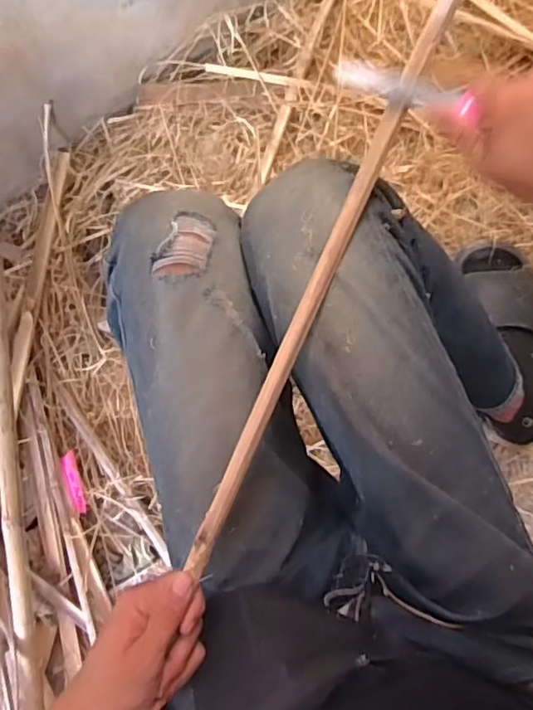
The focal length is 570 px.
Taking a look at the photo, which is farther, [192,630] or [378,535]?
[378,535]

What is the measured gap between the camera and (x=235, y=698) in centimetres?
42.0

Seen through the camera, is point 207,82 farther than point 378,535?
Yes

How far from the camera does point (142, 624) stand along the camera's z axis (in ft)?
1.345

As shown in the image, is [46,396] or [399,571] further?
[46,396]

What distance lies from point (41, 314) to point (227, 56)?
20.11 inches

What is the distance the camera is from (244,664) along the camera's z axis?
16.96 inches

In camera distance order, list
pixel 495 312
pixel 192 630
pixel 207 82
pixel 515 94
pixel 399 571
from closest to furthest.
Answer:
pixel 515 94
pixel 192 630
pixel 399 571
pixel 495 312
pixel 207 82

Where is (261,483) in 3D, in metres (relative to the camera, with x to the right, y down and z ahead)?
(-0.004, 0.109, 0.485)

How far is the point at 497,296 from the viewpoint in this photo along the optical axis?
2.656ft

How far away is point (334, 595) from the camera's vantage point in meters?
0.490

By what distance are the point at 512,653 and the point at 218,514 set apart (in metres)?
0.248

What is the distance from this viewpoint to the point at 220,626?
45.3cm

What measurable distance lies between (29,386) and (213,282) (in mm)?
594

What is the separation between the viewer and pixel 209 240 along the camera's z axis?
0.460 m

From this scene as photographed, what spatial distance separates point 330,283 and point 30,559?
0.735 m

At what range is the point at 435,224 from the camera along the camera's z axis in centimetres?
86.7

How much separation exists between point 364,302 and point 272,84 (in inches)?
23.62

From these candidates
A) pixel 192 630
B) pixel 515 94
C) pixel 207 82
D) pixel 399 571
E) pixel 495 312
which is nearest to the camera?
pixel 515 94

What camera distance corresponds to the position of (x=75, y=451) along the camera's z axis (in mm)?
927

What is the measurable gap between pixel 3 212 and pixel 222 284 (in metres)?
0.725

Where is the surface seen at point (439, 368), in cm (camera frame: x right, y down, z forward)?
(13.5, 1.1, 44.7)

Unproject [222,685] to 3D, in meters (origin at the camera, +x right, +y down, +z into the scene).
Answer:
(-0.033, 0.248, 0.428)
